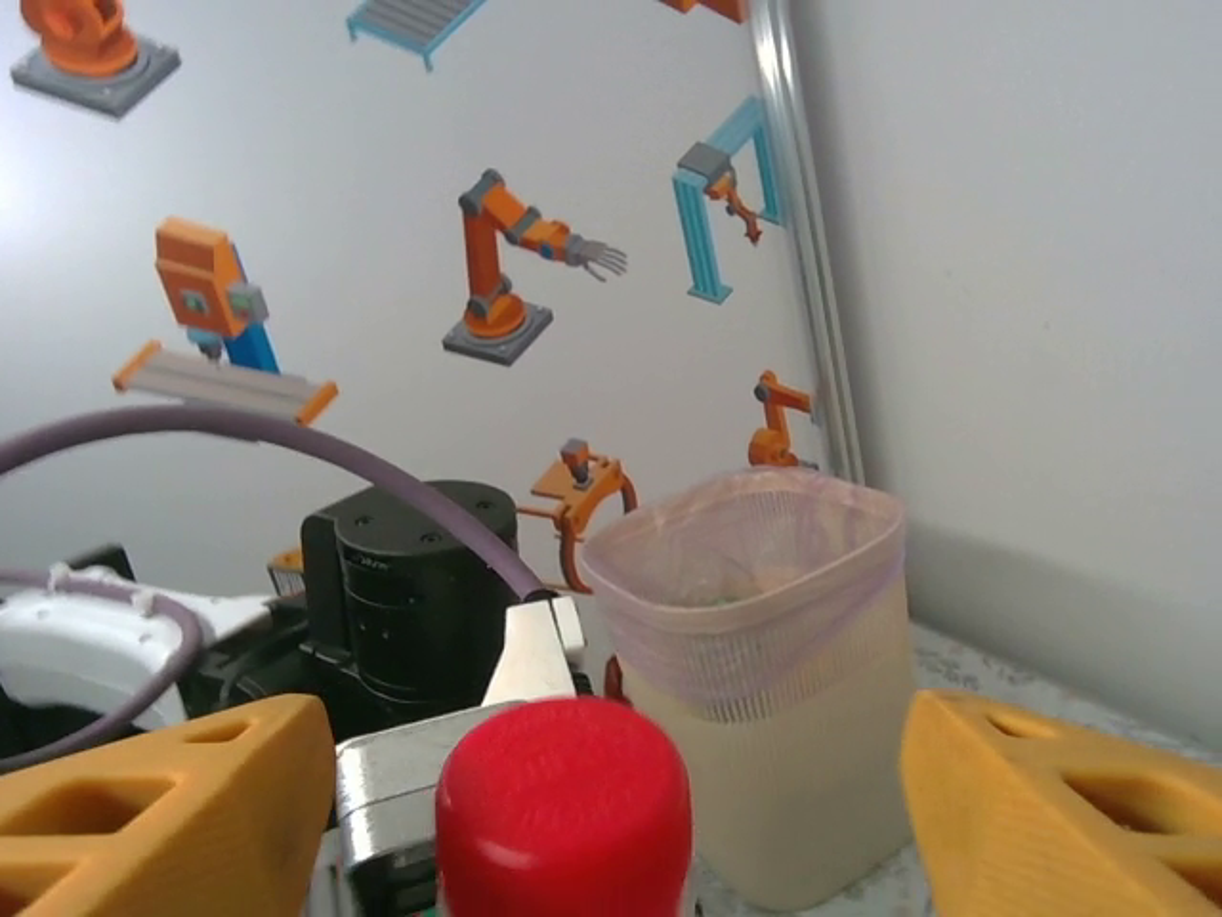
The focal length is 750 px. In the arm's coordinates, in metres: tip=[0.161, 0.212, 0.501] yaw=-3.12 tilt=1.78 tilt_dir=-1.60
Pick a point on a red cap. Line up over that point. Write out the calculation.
Red cap: at (564, 805)
Where the gripper would land: (623, 752)
Gap right in the picture ≈ -0.007 m
Gap up in the picture ≈ -0.008 m
Picture right, in the arm's axes = (cos(yaw), sin(yaw)) = (cos(-3.12), sin(-3.12)) = (-1.000, -0.022)
Picture up, in the arm's axes = (-sin(yaw), cos(yaw)) = (0.022, -1.000)
Move = gap right * picture right + gap up * picture up = -0.007 * (-1.000, -0.022) + (-0.008) * (0.022, -1.000) = (0.007, 0.008) m
Target = tip + move = (0.161, 0.212) + (0.007, 0.008) = (0.168, 0.220) m
Length of the move = sqrt(0.007^2 + 0.008^2) = 0.011 m
Lined up before moving (within 0.02 m)? 0.011 < 0.02, so yes
